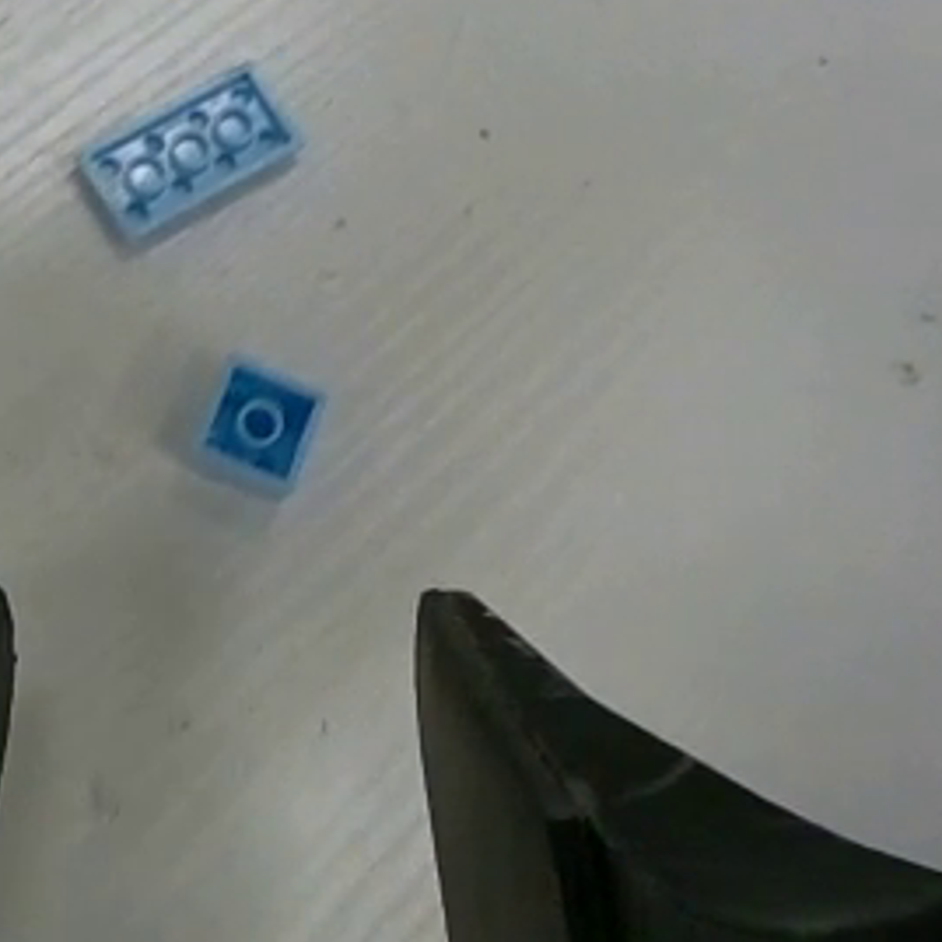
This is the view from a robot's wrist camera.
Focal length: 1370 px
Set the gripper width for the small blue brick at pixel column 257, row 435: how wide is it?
1.5 cm
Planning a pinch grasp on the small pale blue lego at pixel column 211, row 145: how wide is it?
1.7 cm
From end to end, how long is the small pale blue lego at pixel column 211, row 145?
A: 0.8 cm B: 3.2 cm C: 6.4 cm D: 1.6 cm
B
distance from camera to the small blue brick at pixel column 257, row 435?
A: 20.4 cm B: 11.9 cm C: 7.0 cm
A
